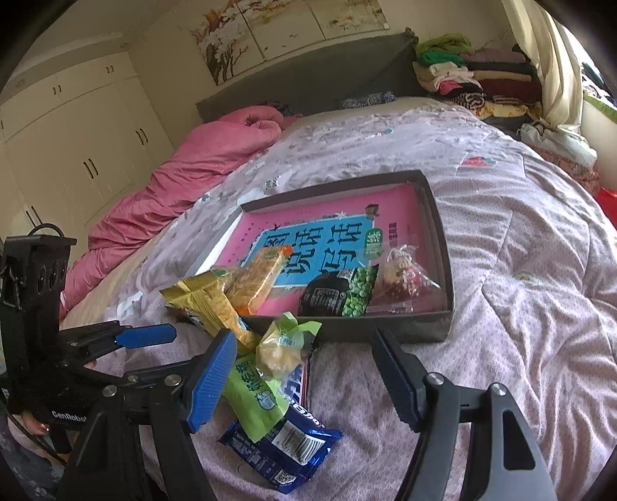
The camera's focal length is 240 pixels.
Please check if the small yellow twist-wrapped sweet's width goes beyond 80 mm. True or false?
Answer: False
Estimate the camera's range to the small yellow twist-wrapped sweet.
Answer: ~152 mm
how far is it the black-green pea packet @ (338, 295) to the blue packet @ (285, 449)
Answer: ~118 mm
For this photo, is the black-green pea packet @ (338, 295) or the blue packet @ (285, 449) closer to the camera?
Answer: The blue packet
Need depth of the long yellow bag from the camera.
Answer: ~139 mm
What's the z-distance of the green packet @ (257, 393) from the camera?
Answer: ~134 mm
